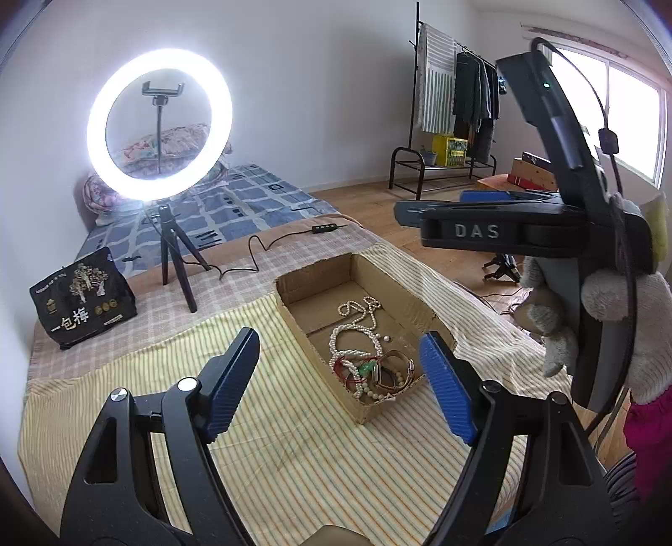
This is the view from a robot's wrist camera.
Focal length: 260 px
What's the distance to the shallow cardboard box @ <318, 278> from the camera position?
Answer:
460 millimeters
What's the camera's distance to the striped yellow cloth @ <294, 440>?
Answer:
254 millimeters
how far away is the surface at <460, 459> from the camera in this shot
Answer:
221 millimeters
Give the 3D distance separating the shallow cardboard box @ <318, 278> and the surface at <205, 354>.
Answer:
236 millimeters
